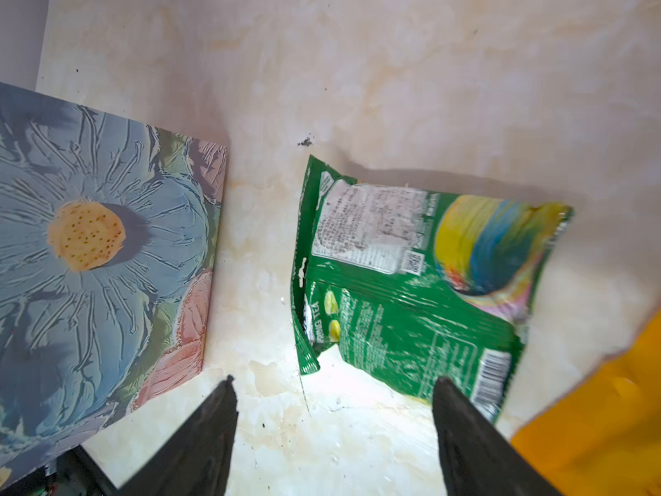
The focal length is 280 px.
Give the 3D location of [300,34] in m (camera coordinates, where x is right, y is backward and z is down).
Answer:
(-0.026, -0.232, -0.172)

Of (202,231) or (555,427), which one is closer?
(555,427)

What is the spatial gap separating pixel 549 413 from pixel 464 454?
129 mm

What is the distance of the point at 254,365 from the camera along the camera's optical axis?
25.5cm

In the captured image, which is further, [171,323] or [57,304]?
[171,323]

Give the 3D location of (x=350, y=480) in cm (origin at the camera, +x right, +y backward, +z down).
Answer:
(1.5, -21.6, 16.3)

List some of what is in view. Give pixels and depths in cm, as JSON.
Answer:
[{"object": "green foil snack packet", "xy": [411, 301], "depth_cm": 15.7}]

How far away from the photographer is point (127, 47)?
1.107ft

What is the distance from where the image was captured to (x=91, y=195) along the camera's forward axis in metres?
0.166

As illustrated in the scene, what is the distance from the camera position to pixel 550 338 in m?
0.162

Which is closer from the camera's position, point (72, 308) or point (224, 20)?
point (72, 308)

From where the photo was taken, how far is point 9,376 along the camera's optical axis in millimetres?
145

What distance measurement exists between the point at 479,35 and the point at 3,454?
354 millimetres

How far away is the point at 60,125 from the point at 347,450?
270 mm

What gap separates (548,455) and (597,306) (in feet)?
0.259

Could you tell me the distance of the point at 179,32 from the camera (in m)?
0.297

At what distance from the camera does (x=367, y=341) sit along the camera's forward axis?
0.552 ft

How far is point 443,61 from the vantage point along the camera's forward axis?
184 mm
